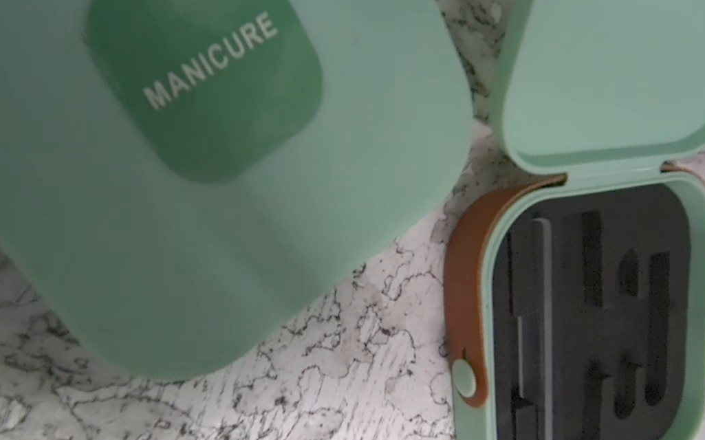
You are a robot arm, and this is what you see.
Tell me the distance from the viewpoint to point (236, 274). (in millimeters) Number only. 97
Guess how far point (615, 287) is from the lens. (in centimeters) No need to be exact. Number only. 16
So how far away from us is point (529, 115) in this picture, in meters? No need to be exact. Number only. 0.12
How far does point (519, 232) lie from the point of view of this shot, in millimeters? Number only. 141
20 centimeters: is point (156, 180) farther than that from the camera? no
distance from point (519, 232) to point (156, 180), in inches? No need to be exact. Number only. 4
